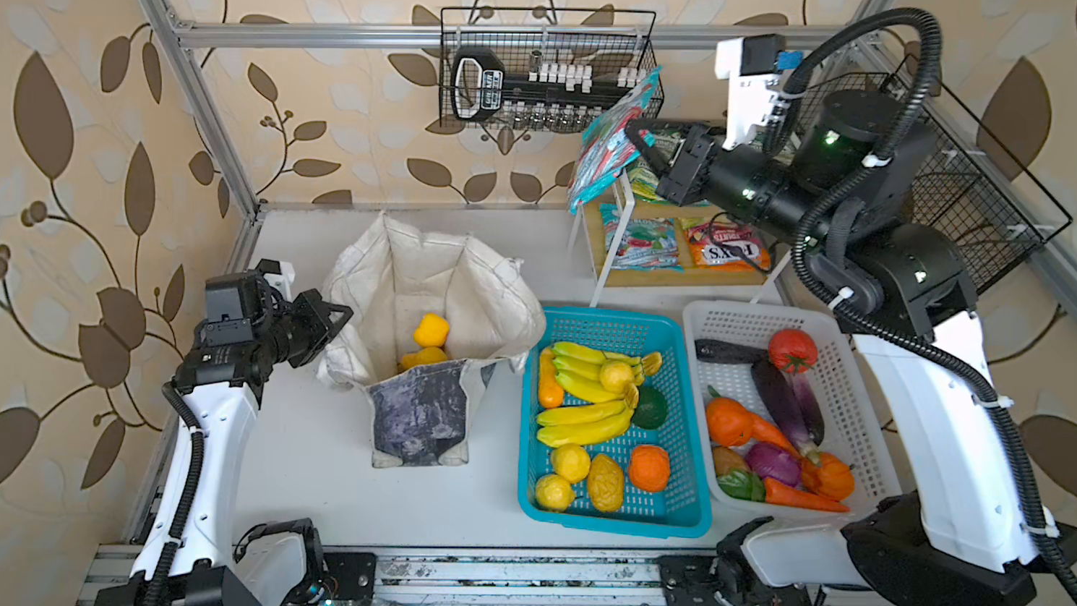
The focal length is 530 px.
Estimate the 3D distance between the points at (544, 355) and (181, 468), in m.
0.613
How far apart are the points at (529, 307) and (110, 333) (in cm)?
63.7
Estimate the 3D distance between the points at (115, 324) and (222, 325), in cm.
32.7
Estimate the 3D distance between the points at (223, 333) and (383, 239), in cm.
30.6
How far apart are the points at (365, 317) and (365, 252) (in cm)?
12.5
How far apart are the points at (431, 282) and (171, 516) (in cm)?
58.0
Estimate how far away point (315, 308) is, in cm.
69.1
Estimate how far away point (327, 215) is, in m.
1.223
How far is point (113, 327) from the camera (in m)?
0.802
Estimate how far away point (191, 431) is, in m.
0.475
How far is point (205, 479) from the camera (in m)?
0.457
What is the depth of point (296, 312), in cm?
70.7
